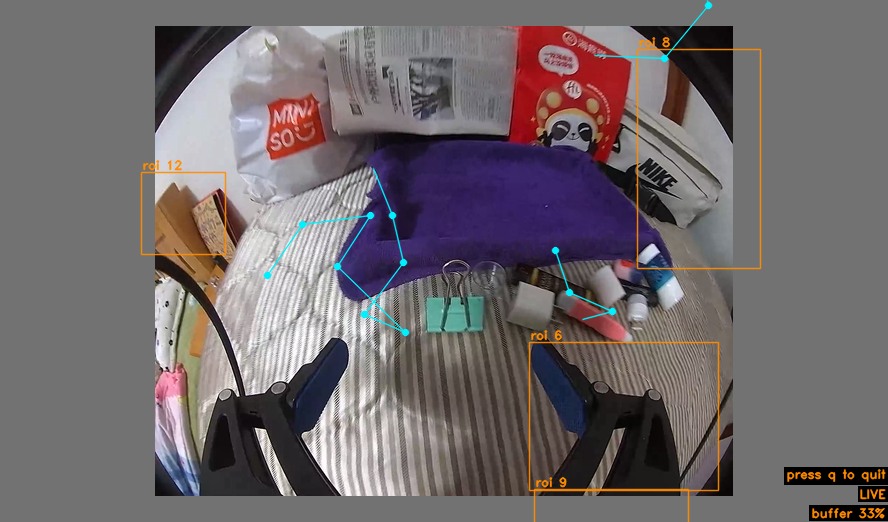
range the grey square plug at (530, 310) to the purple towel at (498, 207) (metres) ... 0.14
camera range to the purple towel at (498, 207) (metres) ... 0.24
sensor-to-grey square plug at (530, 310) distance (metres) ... 0.15
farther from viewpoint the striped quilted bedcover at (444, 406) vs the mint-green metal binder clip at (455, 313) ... mint-green metal binder clip
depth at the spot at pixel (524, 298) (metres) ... 0.15
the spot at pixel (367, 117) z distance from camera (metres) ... 0.19
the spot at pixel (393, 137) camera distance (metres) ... 0.29
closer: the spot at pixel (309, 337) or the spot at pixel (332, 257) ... spot at pixel (309, 337)
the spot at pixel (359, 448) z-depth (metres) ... 0.11
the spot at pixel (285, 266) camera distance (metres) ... 0.20
